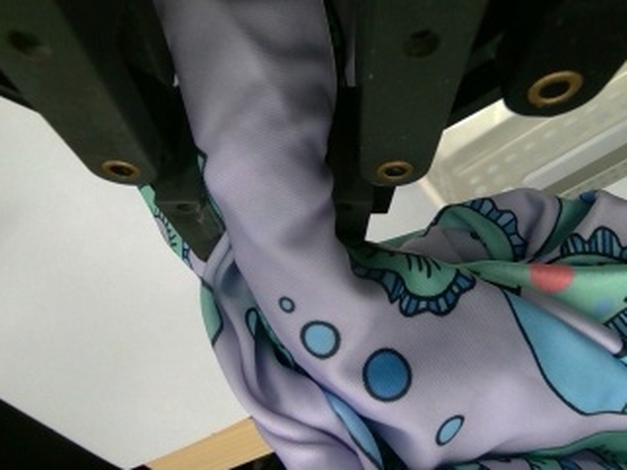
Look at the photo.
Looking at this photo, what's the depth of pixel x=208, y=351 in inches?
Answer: 17.9 inches
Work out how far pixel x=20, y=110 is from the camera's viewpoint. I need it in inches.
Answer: 12.9 inches
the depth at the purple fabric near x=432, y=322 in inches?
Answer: 3.4 inches
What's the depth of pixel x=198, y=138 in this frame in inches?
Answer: 3.1 inches
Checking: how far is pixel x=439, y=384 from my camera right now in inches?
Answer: 3.2 inches
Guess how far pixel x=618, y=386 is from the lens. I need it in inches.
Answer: 3.4 inches
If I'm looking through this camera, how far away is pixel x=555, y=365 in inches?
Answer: 3.4 inches
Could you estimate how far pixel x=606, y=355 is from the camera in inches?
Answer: 3.4 inches
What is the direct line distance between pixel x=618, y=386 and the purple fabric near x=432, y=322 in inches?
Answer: 1.6 inches
